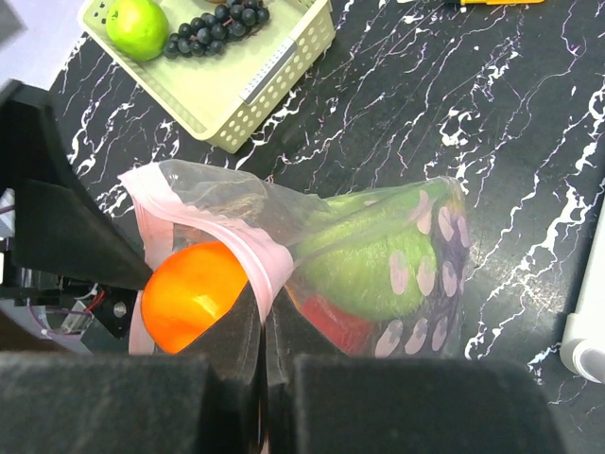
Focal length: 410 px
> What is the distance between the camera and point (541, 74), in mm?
430 millimetres
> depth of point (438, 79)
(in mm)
458 millimetres
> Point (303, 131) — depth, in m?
0.494 metres
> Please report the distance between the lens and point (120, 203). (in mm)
558 millimetres
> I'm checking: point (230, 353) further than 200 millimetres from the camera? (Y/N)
N
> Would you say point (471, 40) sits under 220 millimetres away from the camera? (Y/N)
N
